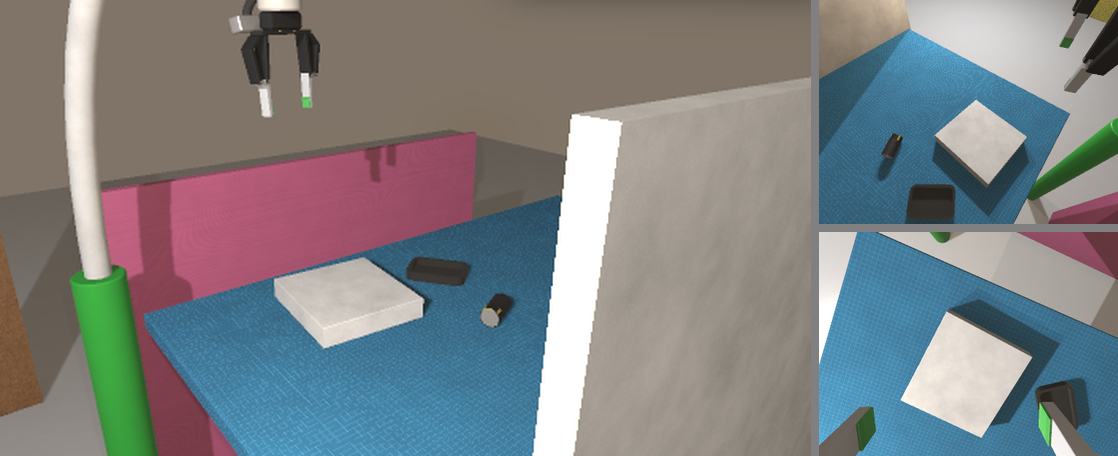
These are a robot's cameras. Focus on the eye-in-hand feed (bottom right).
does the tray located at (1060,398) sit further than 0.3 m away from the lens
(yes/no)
Yes
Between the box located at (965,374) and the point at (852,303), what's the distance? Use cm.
Looks like 25.0 cm.
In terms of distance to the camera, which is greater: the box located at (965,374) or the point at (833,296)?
My answer is the point at (833,296).
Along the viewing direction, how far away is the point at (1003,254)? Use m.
Estimated at 1.235 m.
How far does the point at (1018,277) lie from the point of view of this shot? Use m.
The point at (1018,277) sits about 1.266 m away.
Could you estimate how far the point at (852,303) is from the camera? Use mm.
It's about 427 mm away.
